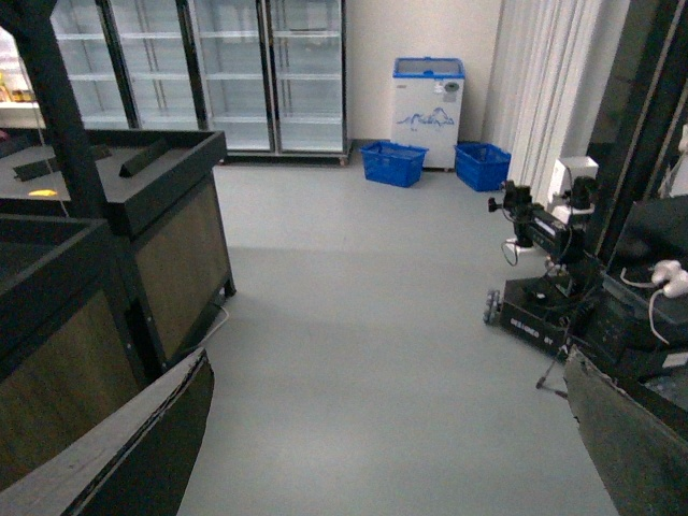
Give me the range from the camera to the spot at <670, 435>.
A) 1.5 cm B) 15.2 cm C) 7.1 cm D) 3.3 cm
C
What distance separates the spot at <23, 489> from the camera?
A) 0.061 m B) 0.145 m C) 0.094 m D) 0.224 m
A
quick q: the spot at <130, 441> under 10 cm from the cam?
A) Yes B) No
A
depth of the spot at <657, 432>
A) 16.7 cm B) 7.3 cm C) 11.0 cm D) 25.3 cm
B
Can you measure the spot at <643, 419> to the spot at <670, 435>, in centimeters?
0.5 cm
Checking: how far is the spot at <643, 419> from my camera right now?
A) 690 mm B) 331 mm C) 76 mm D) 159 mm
C
